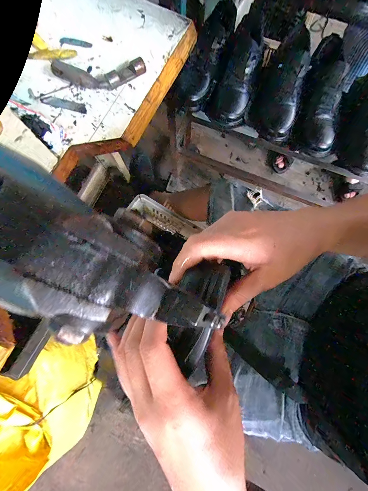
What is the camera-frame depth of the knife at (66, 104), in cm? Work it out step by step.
Edges: (40, 99), (86, 109)
Real span across the line of sight ≈ 8.6 cm
Span in pixels = sqrt((86 - 40)^2 + (109 - 99)^2) = 47 px
Focal length ≈ 210 px
Depth = focal length * real span / span in pixels = 210 * 8.6 / 47 = 38.4 cm
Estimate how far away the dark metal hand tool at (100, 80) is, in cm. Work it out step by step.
Edges: (52, 73), (146, 70)
Real span across the line of sight ≈ 16.9 cm
Span in pixels = sqrt((146 - 52)^2 + (73 - 70)^2) = 94 px
Depth = focal length * real span / span in pixels = 210 * 16.9 / 94 = 37.8 cm
